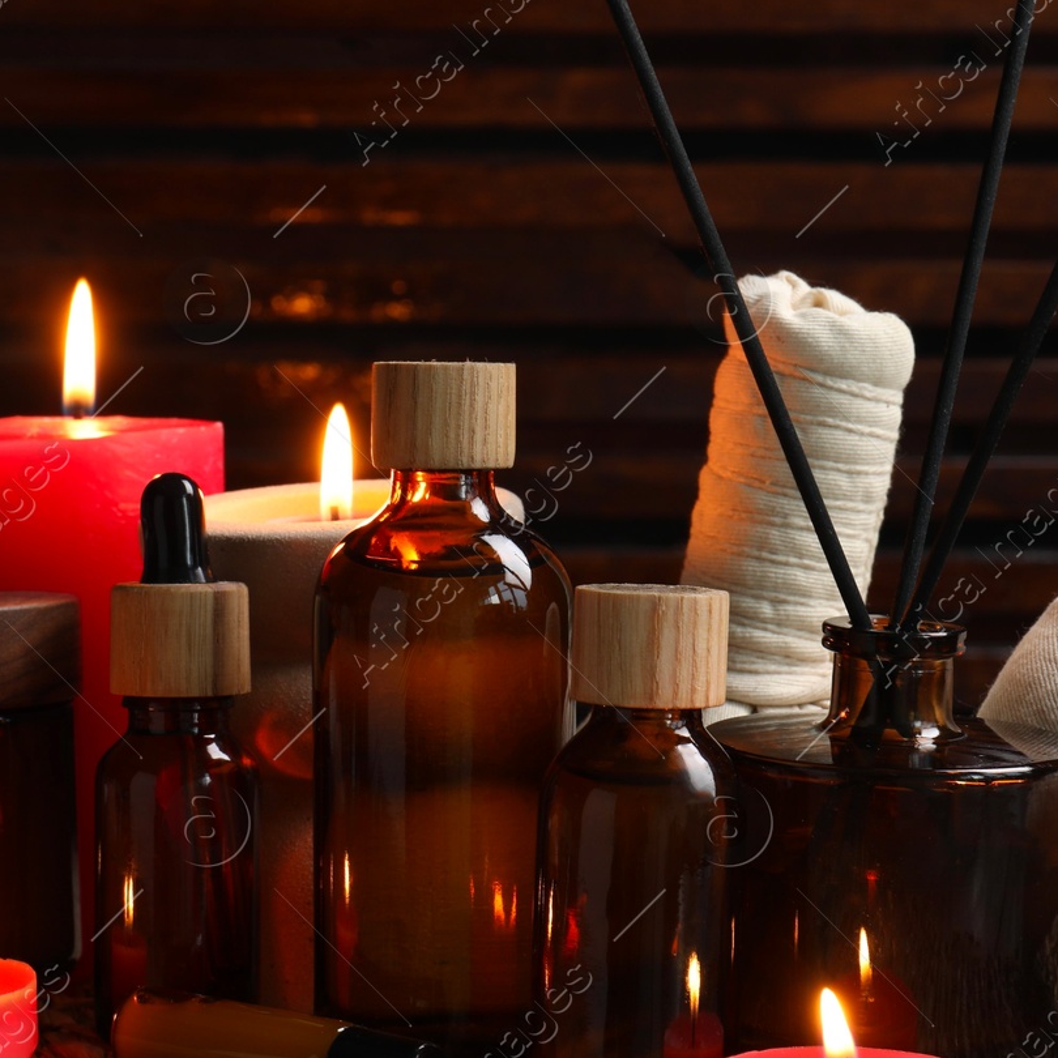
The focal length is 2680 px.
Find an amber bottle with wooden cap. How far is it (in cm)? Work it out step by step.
Position in the image: (435, 726)
Opposite edges: (422, 1035), (447, 363)
Span in pixels = √((447 - 422)² + (1035 - 363)²) = 672 px
True span ≈ 11.7 cm
Distance from the camera = focal length · true span / span in pixels = 2680 · 11.7 / 672 = 46.7 cm
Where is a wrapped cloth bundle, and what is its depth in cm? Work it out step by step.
Position in the image: (763, 495)
Opposite edges: (750, 708), (830, 290)
Span in pixels = √((830 - 750)² + (708 - 290)²) = 426 px
True span ≈ 8.2 cm
Distance from the camera = focal length · true span / span in pixels = 2680 · 8.2 / 426 = 51.6 cm
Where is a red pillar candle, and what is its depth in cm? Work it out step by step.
Position in the image: (63, 520)
Opposite edges: (76, 288), (88, 928)
Span in pixels = √((88 - 76)² + (928 - 288)²) = 640 px
True span ≈ 12.5 cm
Distance from the camera = focal length · true span / span in pixels = 2680 · 12.5 / 640 = 52.3 cm
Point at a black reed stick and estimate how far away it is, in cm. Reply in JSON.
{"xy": [724, 272], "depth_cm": 45.9}
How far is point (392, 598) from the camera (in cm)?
46.1
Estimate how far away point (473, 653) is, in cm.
46.2
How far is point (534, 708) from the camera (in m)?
0.468
